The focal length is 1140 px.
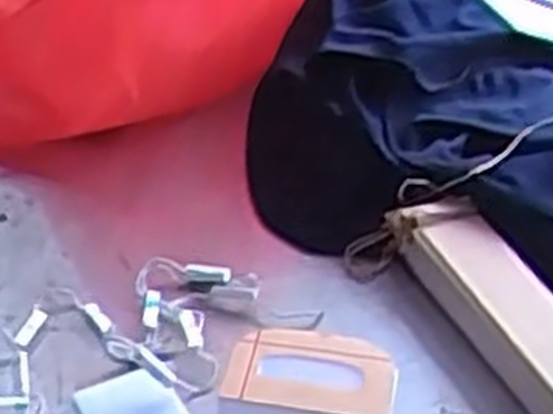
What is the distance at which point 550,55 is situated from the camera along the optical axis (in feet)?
2.631

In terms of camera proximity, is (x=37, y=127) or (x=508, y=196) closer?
(x=508, y=196)

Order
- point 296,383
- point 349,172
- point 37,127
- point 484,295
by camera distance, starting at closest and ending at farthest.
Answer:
point 296,383 < point 484,295 < point 349,172 < point 37,127

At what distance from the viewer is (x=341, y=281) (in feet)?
2.196

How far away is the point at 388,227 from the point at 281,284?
0.237 ft

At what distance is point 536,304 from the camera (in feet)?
2.000

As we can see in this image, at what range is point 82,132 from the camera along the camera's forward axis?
0.769 metres

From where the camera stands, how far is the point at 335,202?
0.685 m

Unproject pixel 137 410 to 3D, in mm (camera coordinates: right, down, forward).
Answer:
(-73, 107, 592)

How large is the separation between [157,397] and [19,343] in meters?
0.090

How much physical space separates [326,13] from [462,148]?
0.165 meters

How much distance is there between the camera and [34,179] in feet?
2.472

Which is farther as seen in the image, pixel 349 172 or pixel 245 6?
pixel 245 6

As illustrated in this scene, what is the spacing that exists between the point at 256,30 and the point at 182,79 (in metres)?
0.071

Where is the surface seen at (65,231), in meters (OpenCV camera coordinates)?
(-0.135, 0.016, 0.727)

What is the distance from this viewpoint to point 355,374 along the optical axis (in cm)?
55.3

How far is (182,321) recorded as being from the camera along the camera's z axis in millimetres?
626

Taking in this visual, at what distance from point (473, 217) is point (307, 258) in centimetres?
10.1

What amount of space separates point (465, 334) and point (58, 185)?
0.292 meters

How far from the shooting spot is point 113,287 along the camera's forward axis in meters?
0.654

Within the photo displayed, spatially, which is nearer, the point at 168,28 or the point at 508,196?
the point at 508,196

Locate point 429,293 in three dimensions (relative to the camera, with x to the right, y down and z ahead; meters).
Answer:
(0.087, 0.049, 0.642)

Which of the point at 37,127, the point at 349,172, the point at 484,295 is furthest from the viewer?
the point at 37,127
